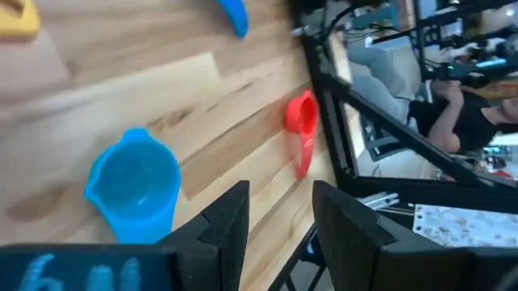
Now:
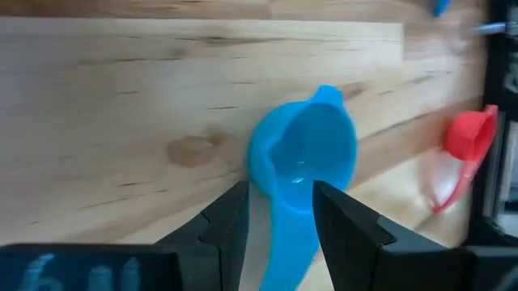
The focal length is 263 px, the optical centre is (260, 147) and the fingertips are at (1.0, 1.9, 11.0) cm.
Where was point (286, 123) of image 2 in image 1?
[100, 166]
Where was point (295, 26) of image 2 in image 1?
[100, 87]
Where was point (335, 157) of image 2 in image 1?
[162, 175]
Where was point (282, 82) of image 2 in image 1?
[106, 130]
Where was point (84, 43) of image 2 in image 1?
out of view
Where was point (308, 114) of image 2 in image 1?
[125, 152]
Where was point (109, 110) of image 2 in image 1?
out of view
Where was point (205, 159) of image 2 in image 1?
[52, 209]
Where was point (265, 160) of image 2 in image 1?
[93, 198]
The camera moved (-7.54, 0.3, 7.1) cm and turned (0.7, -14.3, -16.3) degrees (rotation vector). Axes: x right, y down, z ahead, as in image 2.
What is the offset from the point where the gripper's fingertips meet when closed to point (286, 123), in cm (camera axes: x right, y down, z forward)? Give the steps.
Match in image 1: (100, 166)
Lens distortion: small
Corrected for the turn = (100, 166) rotated by (-0.7, 14.3, 16.3) degrees = (179, 135)
Disparity in x = 179 − 286 = -107 px
Pixels from centre = 179 − 260 = -81 px
Depth = (focal length × move right − pixels from centre × move ahead) ÷ disparity = (263 × (-7.54) − (-81) × 7.1) ÷ (-107) = (-1983.02 − (-575.1)) ÷ (-107) = -1407.92 ÷ (-107) = 13.2 cm
Right of the camera = (x − centre x) × depth ÷ focal length = (286 − 260) × 13.2 ÷ 263 = 1.3 cm
Down from the camera = (y − centre y) × depth ÷ focal length = (123 − 147) × 13.2 ÷ 263 = -1.2 cm
From the fingertips = (right, down, depth) − fingertips = (1.3, -1.2, 13.2) − (1.0, 1.9, 11.0) = (0.3, -3.1, 2.2) cm
Would closing now pinch that exact spot? no
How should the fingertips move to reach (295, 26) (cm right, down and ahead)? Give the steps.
Match in image 1: (100, 87)
Lens distortion: small
Corrected for the turn = (100, 87) rotated by (-0.7, 14.3, 16.3) degrees = (199, 67)
Disparity in x = 199 − 295 = -96 px
Pixels from centre = 199 − 260 = -61 px
Depth = (focal length × move right − pixels from centre × move ahead) ÷ disparity = (263 × (-7.54) − (-61) × 7.1) ÷ (-96) = (-1983.02 − (-433.1)) ÷ (-96) = -1549.92 ÷ (-96) = 16.1 cm
Right of the camera = (x − centre x) × depth ÷ focal length = (295 − 260) × 16.1 ÷ 263 = 2.1 cm
Down from the camera = (y − centre y) × depth ÷ focal length = (26 − 147) × 16.1 ÷ 263 = -7.4 cm
From the fingertips = (right, down, depth) − fingertips = (2.1, -7.4, 16.1) − (1.0, 1.9, 11.0) = (1.1, -9.3, 5.1) cm
Would closing now pinch that exact spot? no
